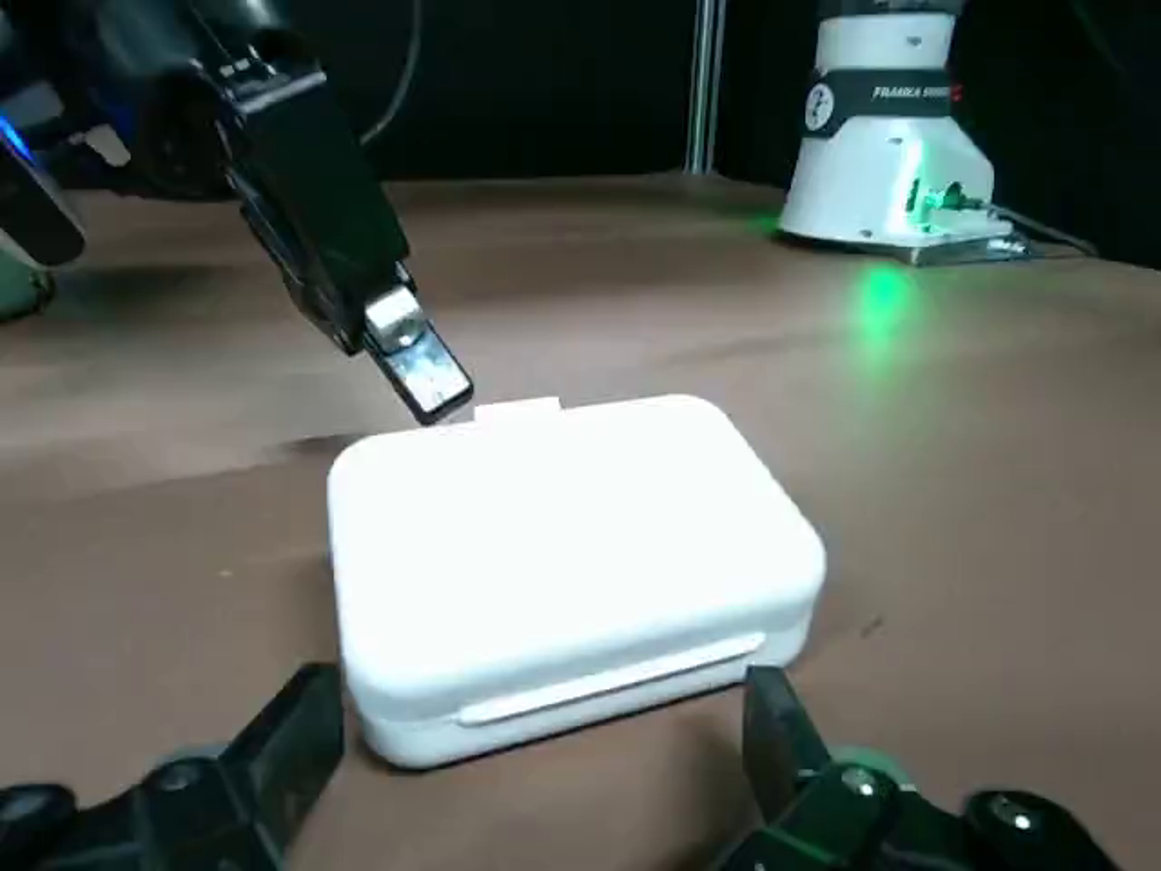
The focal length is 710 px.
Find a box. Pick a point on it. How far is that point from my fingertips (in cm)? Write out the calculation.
Where the fingertips would meet: pixel (546, 674), depth ≈ 15.6 cm
Box: pixel (572, 554), depth ≈ 15.1 cm
Ahead = object depth - fingertip depth = 15.1 - 15.6 = -0.5 cm
Right of the fingertips ≈ 0.6 cm
Down from the fingertips ≈ -2.7 cm
Straight-line distance = sqrt(ahead^2 + right^2 + down^2) = sqrt((-0.5)^2 + 0.6^2 + (-2.7)^2) = 2.8 cm
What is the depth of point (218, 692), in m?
0.167
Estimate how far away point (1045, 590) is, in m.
0.203
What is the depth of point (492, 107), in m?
1.104
